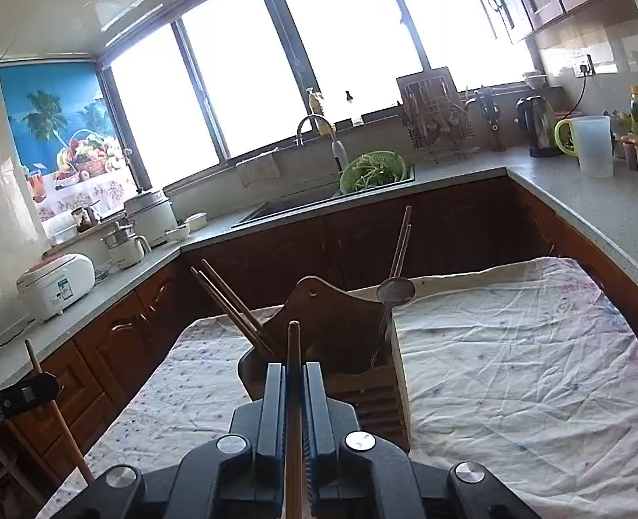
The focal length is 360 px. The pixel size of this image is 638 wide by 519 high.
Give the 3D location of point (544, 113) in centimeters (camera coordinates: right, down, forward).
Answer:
(83.3, -54.0, 104.7)

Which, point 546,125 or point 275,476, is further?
point 546,125

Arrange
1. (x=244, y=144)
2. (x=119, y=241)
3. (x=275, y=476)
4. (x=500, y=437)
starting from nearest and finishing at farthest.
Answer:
(x=275, y=476) < (x=500, y=437) < (x=119, y=241) < (x=244, y=144)

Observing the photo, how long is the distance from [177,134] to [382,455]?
247.9 cm

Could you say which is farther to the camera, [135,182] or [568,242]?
[135,182]

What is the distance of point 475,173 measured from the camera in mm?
1159

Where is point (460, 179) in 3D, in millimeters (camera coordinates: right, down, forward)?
(503, -286, 1183)

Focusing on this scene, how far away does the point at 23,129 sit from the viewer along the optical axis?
1.402 meters

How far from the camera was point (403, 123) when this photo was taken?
1.493 m

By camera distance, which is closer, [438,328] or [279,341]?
[279,341]

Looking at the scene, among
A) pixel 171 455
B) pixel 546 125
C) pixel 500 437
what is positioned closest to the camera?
pixel 500 437

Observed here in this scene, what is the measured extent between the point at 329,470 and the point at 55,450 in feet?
3.970

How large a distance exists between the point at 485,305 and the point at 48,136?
2264 mm

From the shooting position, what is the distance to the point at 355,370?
1.084ft

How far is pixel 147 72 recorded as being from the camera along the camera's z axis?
6.674 feet

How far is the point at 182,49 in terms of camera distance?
1.922 m

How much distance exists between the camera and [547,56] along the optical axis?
138.3 cm

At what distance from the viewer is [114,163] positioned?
208.0 cm

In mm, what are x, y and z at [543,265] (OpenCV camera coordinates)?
(384, 4, 529)

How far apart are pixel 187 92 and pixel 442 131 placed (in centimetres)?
159.1

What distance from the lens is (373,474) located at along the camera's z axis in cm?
6.5

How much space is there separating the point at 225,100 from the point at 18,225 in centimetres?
140.7

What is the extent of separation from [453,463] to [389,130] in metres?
1.640
